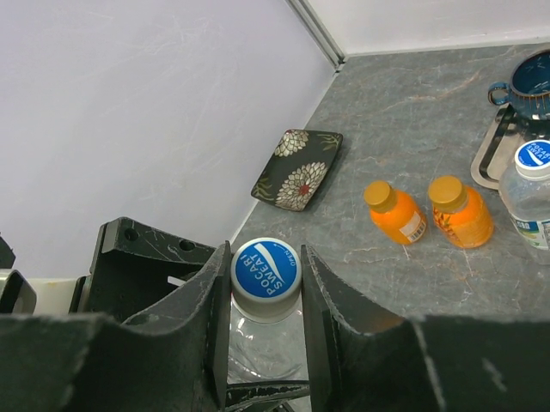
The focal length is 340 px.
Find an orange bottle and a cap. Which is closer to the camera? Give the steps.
Orange bottle: pixel (396, 214), depth: about 46.2 cm
Cap: pixel (531, 158), depth: about 27.7 cm
Compare the depths: 27.7 < 46.2
Closer to the camera: cap
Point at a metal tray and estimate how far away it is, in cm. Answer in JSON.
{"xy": [510, 130], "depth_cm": 49.7}
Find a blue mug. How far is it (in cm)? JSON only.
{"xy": [528, 89], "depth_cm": 47.7}
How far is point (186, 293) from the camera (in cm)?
8.7
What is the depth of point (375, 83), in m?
0.741
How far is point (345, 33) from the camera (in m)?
0.812
